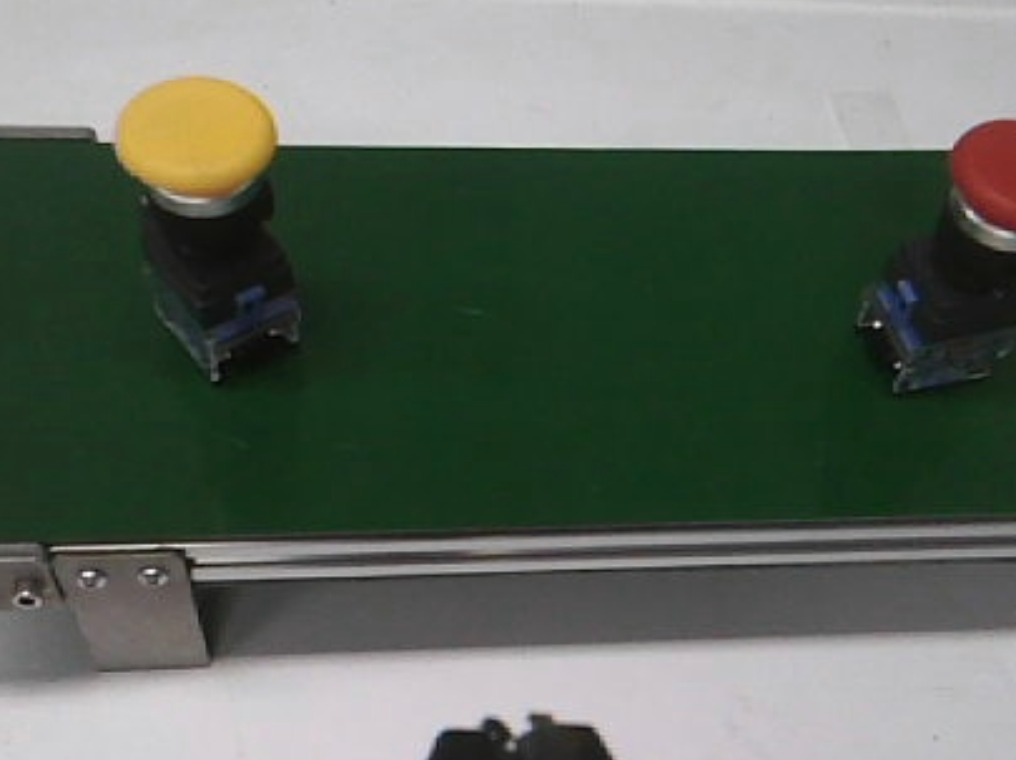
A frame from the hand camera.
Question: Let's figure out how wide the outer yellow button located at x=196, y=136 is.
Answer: Approximately 3.7 cm

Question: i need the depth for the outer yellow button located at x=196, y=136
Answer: Approximately 29.4 cm

